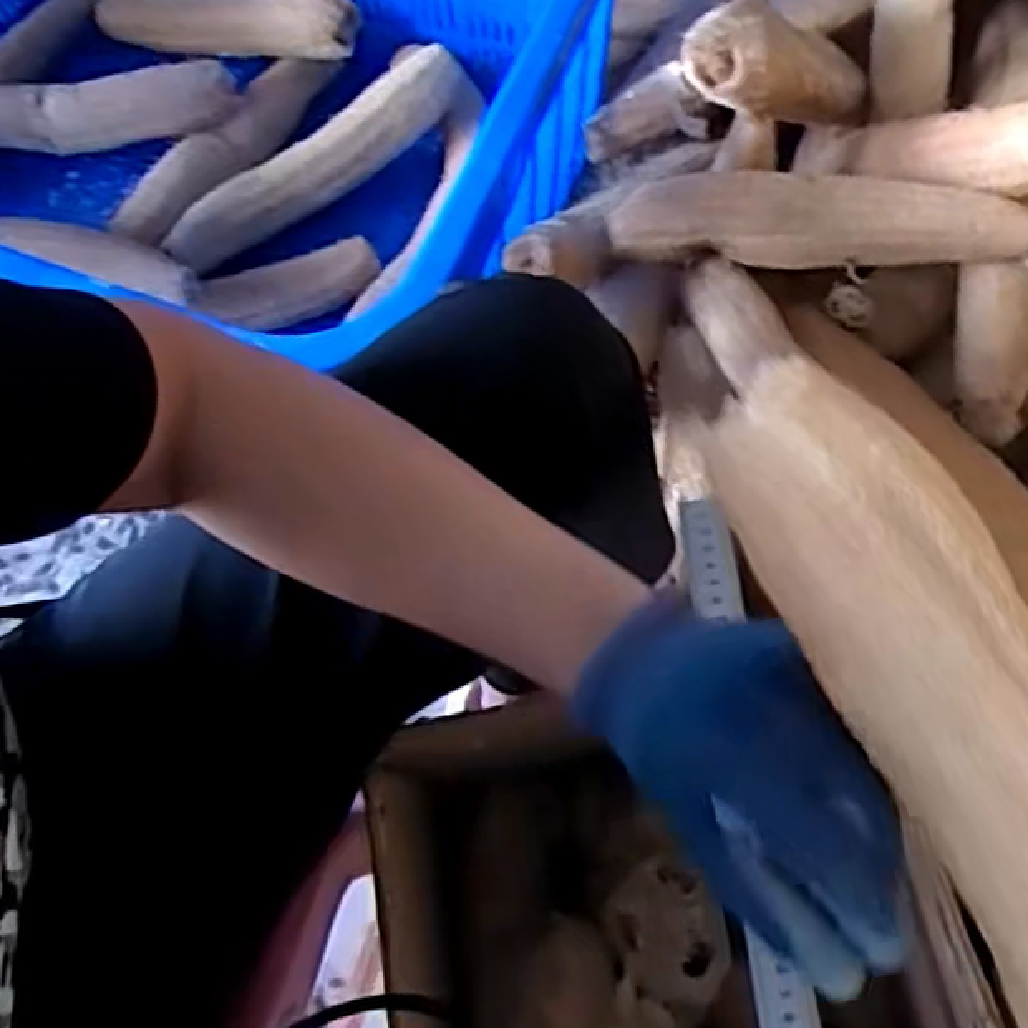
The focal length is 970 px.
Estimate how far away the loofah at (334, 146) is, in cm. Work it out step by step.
Endpoints: (180, 264), (460, 65)
True span ≈ 34.3 cm
Span in the image = √((460 − 180)² + (264 − 65)²) = 344 px
Depth = focal length × true span ÷ span in the image = 970 × 34.3 ÷ 344 = 96.7 cm
